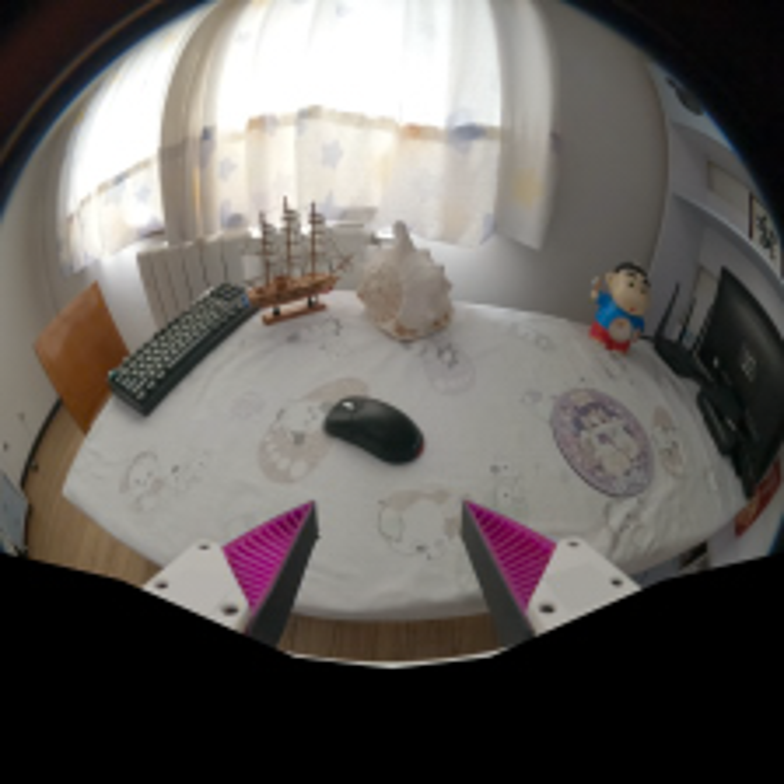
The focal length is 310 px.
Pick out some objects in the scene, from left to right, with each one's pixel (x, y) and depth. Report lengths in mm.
1. white radiator: [169, 274], 770 mm
2. black keyboard: [176, 348], 417 mm
3. wooden model ship: [295, 267], 508 mm
4. black computer mouse: [379, 428], 361 mm
5. large white seashell: [404, 292], 506 mm
6. round purple mouse pad: [603, 442], 395 mm
7. cartoon boy figurine: [621, 309], 525 mm

